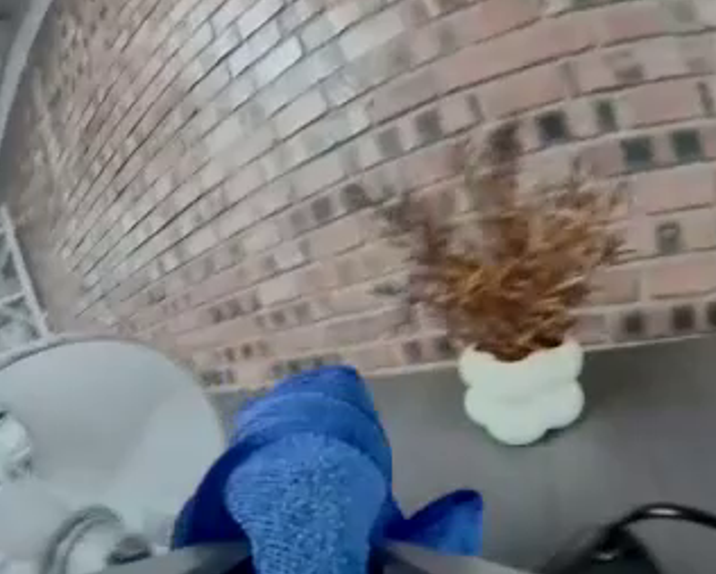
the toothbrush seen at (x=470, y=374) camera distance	no toothbrush visible
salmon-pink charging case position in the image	not in frame
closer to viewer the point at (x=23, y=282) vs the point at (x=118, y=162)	the point at (x=118, y=162)
